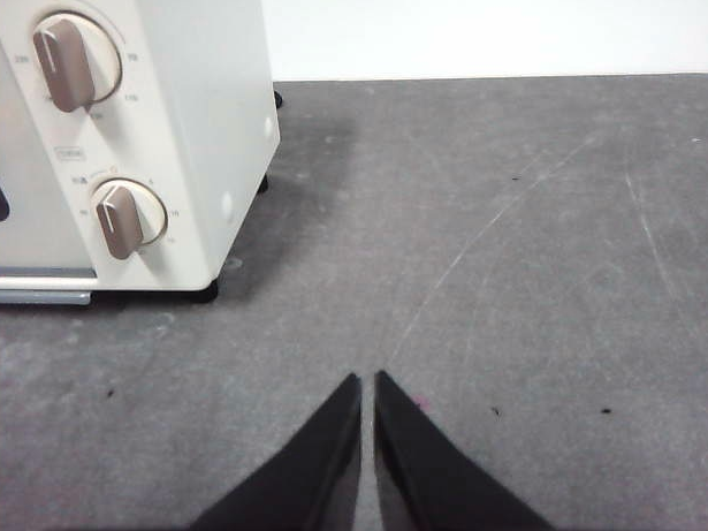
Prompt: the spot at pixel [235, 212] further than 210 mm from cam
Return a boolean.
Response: True

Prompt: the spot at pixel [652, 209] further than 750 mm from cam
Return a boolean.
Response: False

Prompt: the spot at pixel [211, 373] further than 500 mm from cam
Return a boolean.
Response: False

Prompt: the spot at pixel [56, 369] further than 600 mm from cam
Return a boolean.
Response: False

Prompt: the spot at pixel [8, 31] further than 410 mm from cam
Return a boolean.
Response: False

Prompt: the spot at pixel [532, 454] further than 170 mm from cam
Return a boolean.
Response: True

